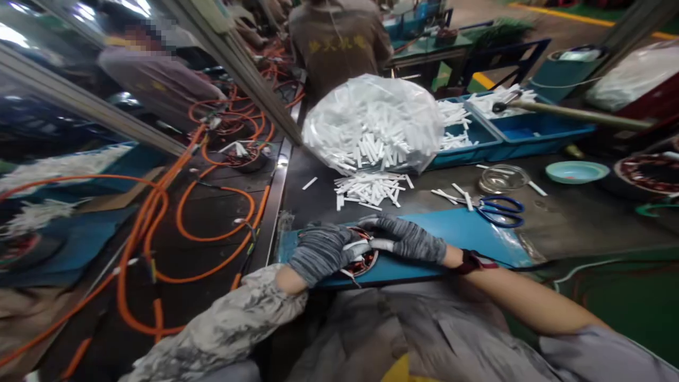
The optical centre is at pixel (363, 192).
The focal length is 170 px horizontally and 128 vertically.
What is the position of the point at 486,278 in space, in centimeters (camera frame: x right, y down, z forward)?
(18.5, 17.2, 25.0)

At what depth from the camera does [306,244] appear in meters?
0.250

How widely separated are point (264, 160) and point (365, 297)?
642 millimetres

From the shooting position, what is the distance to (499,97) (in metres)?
0.472

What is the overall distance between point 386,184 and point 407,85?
0.283 meters

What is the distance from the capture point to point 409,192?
17.15 inches

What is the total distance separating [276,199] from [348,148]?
0.301m

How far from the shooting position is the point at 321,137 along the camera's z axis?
0.348m

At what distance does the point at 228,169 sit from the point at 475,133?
85.3cm

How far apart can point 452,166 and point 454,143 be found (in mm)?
82

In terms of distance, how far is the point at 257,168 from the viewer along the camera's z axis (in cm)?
59.2

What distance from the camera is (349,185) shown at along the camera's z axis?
421 mm

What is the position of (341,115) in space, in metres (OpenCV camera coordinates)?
(-0.047, -0.218, 0.359)

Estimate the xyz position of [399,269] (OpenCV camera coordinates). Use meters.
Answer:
(0.073, 0.205, 0.331)

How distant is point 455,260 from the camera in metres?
0.256

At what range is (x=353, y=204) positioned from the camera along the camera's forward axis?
44.1cm

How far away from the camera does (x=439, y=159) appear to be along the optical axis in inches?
16.83
